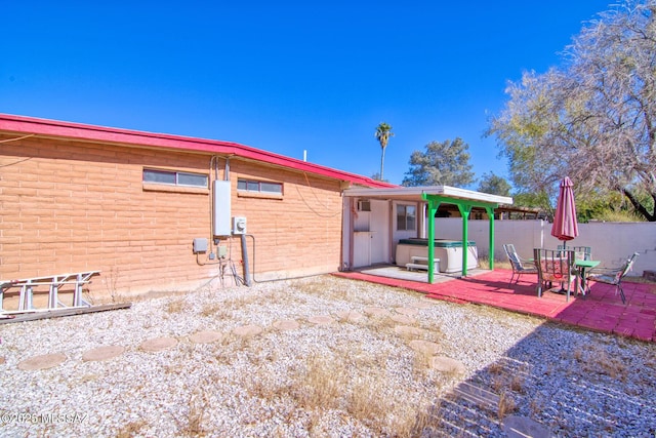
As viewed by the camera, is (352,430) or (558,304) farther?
(558,304)

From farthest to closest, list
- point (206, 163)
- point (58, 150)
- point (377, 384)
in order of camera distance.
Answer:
point (206, 163)
point (58, 150)
point (377, 384)

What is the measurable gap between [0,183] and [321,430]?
6.04 meters

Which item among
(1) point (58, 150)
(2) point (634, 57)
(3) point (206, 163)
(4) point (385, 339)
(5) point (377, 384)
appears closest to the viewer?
(5) point (377, 384)

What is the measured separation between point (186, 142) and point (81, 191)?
200 cm

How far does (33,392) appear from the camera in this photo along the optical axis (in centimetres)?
297

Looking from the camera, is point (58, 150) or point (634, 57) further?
point (634, 57)

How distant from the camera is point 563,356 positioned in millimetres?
4047

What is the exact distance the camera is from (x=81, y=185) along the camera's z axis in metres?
5.71

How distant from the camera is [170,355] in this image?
389 cm

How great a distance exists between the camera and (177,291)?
6.80m

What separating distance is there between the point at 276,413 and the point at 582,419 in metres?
2.58

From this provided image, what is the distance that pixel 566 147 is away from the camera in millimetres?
12047

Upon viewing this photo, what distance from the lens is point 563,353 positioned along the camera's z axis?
4145mm

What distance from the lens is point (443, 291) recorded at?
736 centimetres

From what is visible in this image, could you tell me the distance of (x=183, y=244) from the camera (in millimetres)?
6906

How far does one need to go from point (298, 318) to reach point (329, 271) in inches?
179

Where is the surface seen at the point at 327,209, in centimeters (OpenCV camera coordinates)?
(-2, -28, 987)

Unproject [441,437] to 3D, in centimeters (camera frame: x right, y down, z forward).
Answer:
(86, 166, 248)

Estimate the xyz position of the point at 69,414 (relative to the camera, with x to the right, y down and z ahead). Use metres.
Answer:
(-2.09, 1.58, 2.64)

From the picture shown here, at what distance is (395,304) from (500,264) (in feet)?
24.5

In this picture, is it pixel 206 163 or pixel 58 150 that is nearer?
pixel 58 150

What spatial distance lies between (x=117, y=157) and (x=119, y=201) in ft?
2.68
